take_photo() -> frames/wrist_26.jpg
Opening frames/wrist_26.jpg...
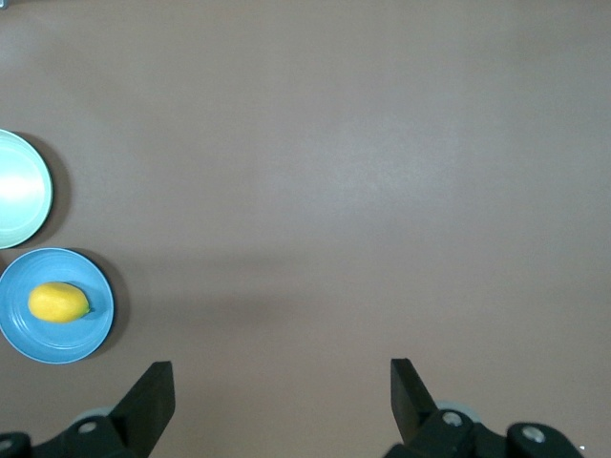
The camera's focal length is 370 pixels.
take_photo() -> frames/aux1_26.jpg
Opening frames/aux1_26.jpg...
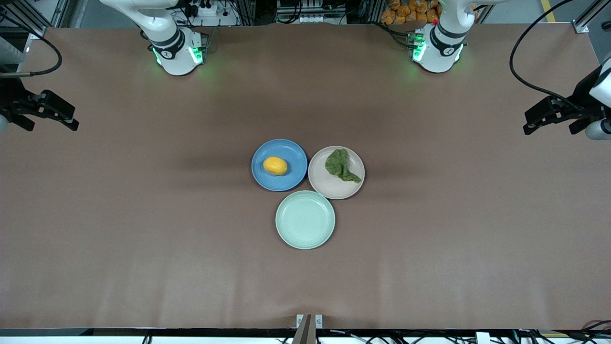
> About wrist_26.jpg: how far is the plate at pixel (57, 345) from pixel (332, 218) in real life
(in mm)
524
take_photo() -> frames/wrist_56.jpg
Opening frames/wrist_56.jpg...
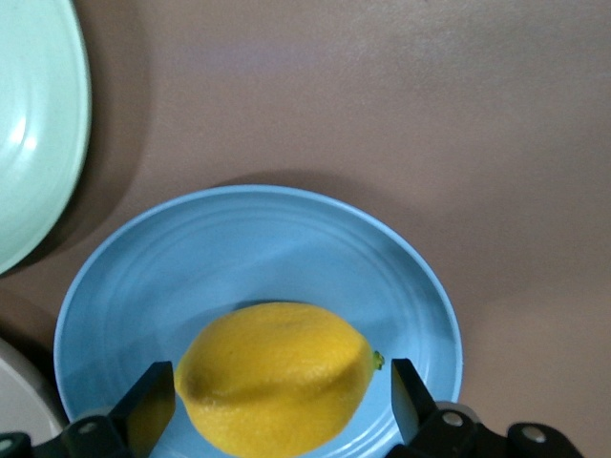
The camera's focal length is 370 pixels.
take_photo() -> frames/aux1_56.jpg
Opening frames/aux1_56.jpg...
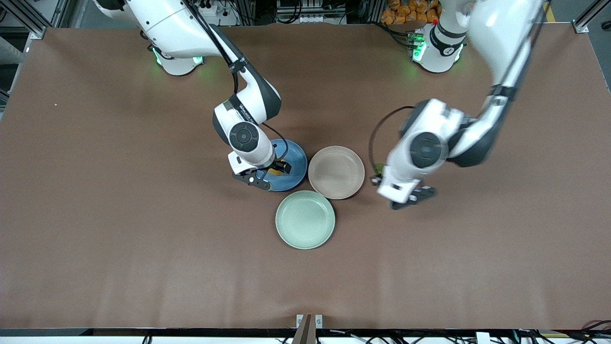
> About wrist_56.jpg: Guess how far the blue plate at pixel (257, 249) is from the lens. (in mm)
177
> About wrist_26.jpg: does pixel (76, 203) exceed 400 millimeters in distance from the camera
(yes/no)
yes
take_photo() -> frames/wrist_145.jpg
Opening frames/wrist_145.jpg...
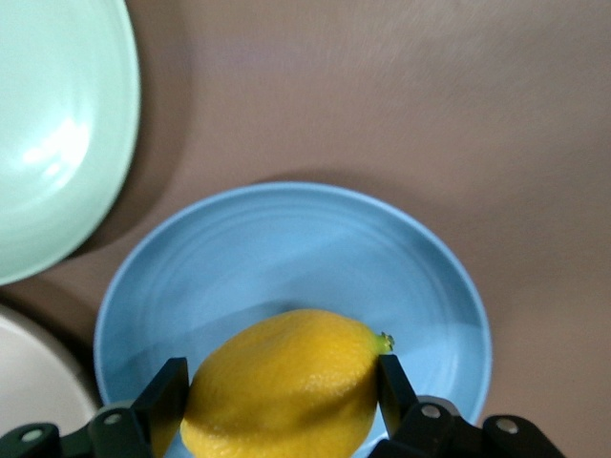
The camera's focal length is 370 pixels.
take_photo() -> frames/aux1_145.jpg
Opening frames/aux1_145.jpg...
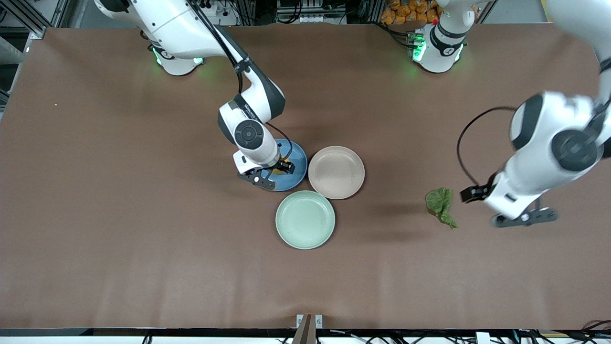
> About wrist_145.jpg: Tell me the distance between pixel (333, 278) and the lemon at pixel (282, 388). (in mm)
73
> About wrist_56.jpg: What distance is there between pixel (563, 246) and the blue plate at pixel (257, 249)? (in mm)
153
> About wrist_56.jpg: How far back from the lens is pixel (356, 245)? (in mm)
173
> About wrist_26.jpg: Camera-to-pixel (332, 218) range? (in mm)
619
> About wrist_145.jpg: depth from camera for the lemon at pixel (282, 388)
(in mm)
126
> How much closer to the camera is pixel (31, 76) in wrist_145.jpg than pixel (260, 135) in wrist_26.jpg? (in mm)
447
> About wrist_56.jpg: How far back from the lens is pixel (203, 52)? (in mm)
159
